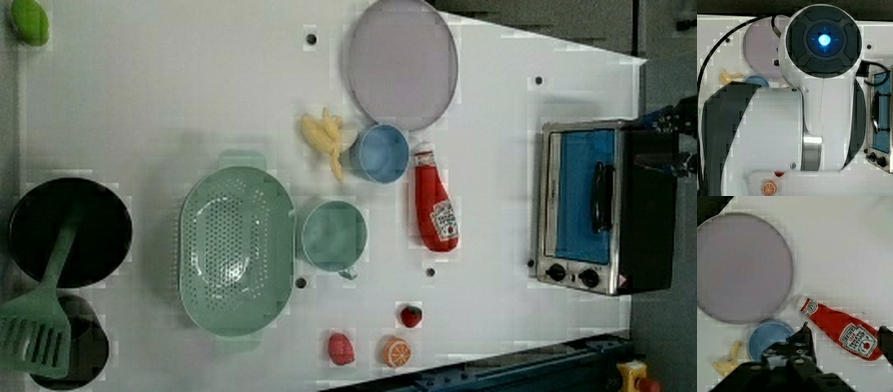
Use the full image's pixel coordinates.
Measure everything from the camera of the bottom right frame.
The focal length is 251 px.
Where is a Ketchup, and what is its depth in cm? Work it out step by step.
Pixel: (842, 330)
Endpoints: (835, 341), (850, 316)
Size in pixels = sqrt((850 - 835)^2 + (341 - 316)^2) = 29 px
Physical size ≈ 6.4 cm
Distance from the camera = focal length * physical size / size in pixels = 251 * 6.4 / 29 = 55.4 cm
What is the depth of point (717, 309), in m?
0.525
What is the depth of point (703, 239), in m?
0.520
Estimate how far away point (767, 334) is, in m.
0.540
